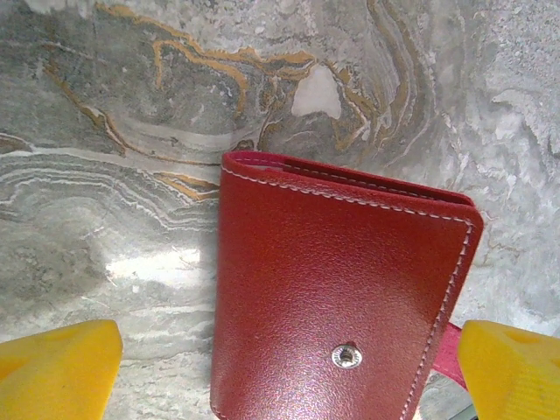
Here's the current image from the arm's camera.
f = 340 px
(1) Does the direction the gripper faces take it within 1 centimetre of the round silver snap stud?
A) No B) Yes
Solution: A) No
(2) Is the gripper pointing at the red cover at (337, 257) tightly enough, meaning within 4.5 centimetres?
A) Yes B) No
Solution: A) Yes
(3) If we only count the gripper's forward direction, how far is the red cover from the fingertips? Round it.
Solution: 1 centimetre
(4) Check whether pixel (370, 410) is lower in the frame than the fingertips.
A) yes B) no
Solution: A) yes
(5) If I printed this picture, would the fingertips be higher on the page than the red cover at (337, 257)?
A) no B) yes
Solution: A) no
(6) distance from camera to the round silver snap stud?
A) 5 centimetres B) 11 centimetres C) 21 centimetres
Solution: B) 11 centimetres
